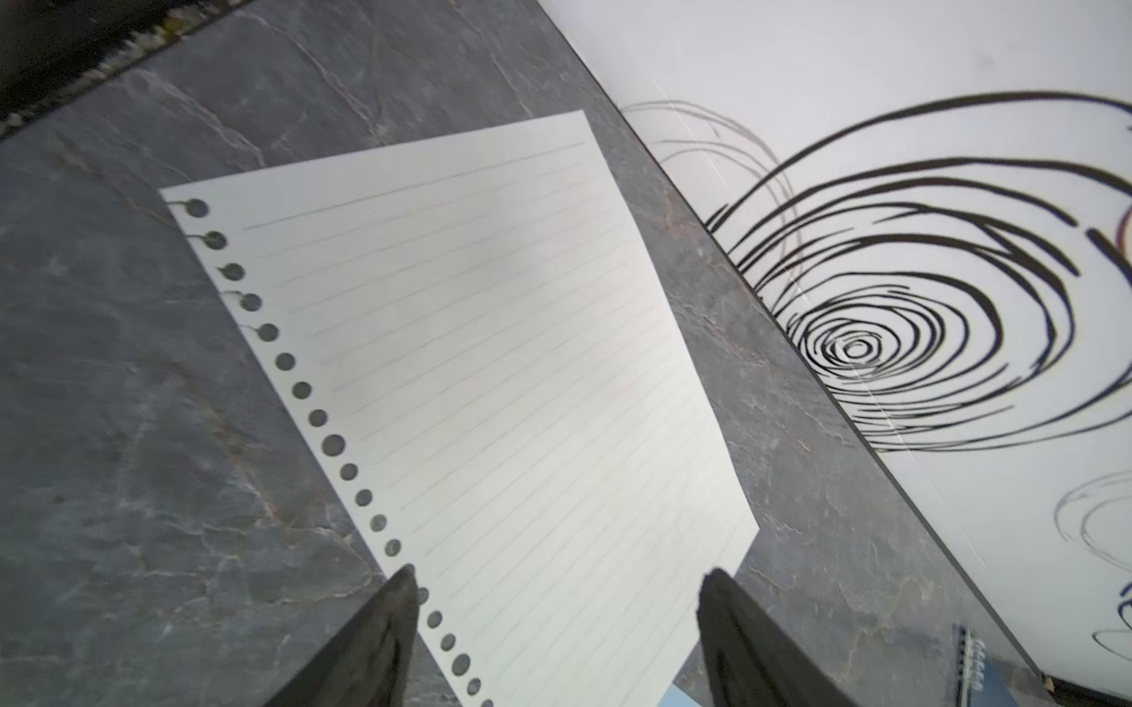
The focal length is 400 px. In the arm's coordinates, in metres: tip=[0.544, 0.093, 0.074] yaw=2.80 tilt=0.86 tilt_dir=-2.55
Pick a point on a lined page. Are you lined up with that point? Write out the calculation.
Lined page: pixel (438, 286)
Going straight down, the gripper lands at: (466, 531)
Offset right in the picture ≈ -0.016 m
Offset up in the picture ≈ 0.086 m
Picture right, in the arm's axes = (cos(yaw), sin(yaw)) = (cos(2.80), sin(2.80)) = (-0.942, 0.335)
Picture up, in the arm's axes = (-sin(yaw), cos(yaw)) = (-0.335, -0.942)
Move = offset right × picture right + offset up × picture up = -0.016 × (-0.942, 0.335) + 0.086 × (-0.335, -0.942) = (-0.014, -0.086) m
Target = tip + move = (0.544, 0.093) + (-0.014, -0.086) = (0.530, 0.007) m
Length of the move = √((-0.014)² + (-0.086)²) = 0.087 m
Lined up (within 0.02 m)? 0.087 ≥ 0.02, so no
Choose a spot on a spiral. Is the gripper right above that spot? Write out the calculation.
Spiral: pixel (937, 268)
Going straight down, the gripper lands at: (466, 531)
Offset right in the picture ≈ 0.277 m
Offset up in the picture ≈ 0.129 m
Picture right, in the arm's axes = (cos(yaw), sin(yaw)) = (cos(2.80), sin(2.80)) = (-0.942, 0.335)
Picture up, in the arm's axes = (-sin(yaw), cos(yaw)) = (-0.335, -0.942)
Move = offset right × picture right + offset up × picture up = 0.277 × (-0.942, 0.335) + 0.129 × (-0.335, -0.942) = (-0.304, -0.029) m
Target = tip + move = (0.544, 0.093) + (-0.304, -0.029) = (0.240, 0.064) m
Length of the move = √((-0.304)² + (-0.029)²) = 0.305 m
Lined up (within 0.02 m)? 0.305 ≥ 0.02, so no
